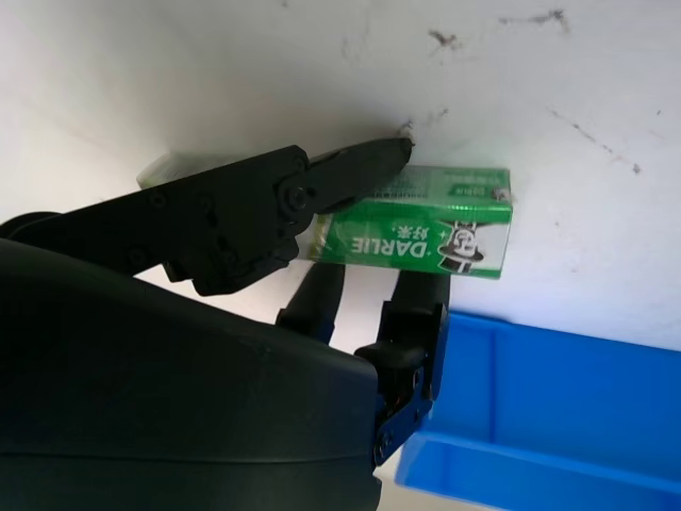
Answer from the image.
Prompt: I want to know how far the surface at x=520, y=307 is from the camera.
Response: 237 mm

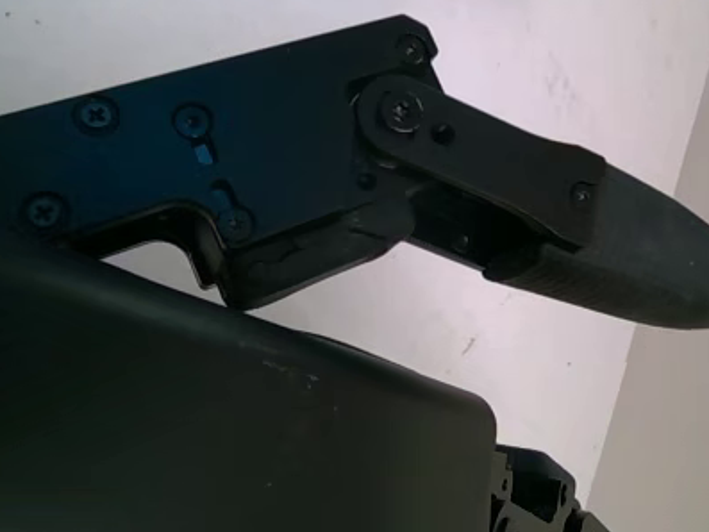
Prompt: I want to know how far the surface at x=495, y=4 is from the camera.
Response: 308 mm

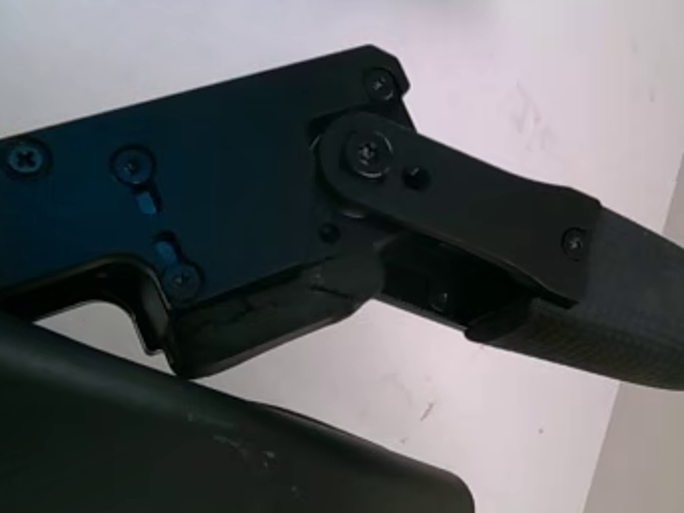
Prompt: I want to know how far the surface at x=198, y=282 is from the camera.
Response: 75 mm

